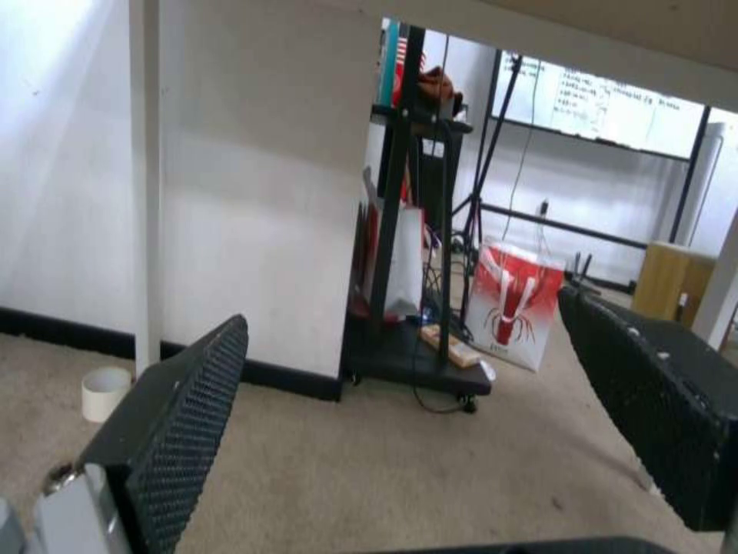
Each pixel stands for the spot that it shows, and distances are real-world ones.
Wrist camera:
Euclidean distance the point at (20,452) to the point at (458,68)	263 cm
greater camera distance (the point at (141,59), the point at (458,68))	The point at (458,68)
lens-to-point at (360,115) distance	80 cm
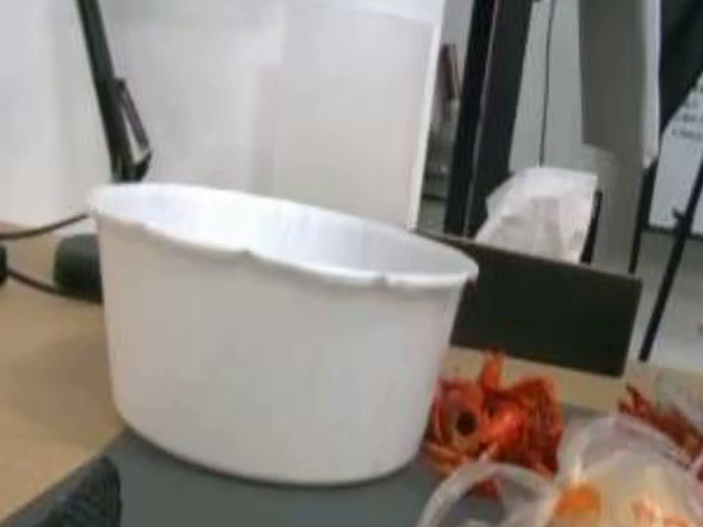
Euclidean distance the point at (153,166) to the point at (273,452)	54 cm
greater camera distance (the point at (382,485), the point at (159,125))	The point at (159,125)
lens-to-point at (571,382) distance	68 cm
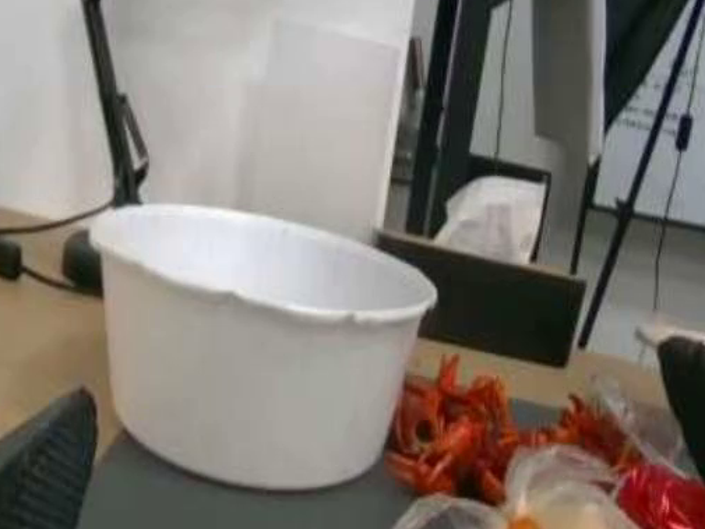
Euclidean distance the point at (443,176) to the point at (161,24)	40 cm
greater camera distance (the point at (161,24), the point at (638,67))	The point at (638,67)
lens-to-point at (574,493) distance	30 cm
